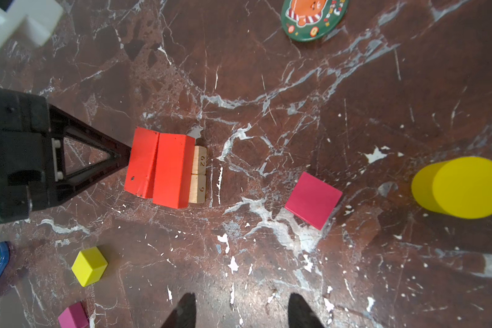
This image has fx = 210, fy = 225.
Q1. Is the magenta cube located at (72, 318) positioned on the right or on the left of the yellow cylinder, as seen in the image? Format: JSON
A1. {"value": "left"}

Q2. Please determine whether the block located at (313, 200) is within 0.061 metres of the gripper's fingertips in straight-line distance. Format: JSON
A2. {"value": false}

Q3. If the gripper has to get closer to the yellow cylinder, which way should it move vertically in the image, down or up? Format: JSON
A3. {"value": "up"}

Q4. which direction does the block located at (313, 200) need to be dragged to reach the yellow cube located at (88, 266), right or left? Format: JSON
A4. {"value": "left"}

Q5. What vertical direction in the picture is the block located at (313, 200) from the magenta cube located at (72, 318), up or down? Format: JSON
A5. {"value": "up"}

